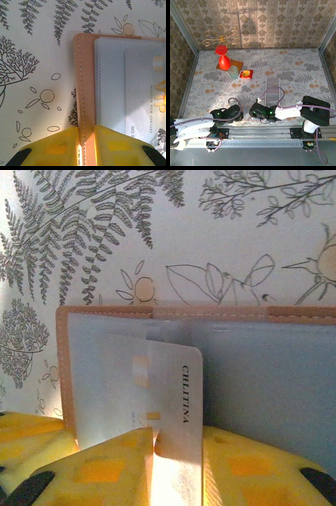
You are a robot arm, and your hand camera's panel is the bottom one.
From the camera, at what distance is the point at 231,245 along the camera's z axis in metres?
0.088

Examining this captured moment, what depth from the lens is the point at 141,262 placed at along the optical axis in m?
0.111

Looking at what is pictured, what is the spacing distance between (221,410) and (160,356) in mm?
27

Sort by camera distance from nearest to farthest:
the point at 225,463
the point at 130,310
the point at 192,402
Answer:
the point at 225,463 → the point at 192,402 → the point at 130,310

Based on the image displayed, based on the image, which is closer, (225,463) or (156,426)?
(225,463)

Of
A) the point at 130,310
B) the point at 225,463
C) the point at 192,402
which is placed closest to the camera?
the point at 225,463

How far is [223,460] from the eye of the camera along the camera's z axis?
6.8 cm

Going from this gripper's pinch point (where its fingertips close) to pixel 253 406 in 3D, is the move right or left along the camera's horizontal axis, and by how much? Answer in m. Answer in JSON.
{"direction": "right", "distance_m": 0.023}

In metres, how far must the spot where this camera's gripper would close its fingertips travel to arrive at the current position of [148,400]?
0.018

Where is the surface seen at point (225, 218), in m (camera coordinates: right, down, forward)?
(0.019, -0.039, 0.088)

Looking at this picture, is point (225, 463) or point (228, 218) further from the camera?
point (228, 218)

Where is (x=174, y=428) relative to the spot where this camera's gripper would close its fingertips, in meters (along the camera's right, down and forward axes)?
(0.000, -0.004, 0.001)

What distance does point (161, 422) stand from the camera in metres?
0.098

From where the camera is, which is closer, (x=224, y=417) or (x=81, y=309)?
(x=224, y=417)

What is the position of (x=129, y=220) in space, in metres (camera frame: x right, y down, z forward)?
(-0.016, -0.049, 0.113)

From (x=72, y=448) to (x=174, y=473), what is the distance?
0.058 meters

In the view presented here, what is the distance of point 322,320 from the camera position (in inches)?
2.91

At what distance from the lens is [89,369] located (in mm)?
123

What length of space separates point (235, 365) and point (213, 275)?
3.1cm

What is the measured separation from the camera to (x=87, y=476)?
2.70 inches

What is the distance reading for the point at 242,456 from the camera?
7.0 centimetres

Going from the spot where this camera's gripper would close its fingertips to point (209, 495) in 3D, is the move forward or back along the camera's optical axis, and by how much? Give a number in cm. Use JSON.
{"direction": "back", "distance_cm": 2.3}

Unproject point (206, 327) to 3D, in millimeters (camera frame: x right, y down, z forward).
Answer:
(13, -4, 92)

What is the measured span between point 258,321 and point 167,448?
5.6 cm

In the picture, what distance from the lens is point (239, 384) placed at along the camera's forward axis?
8.5 cm
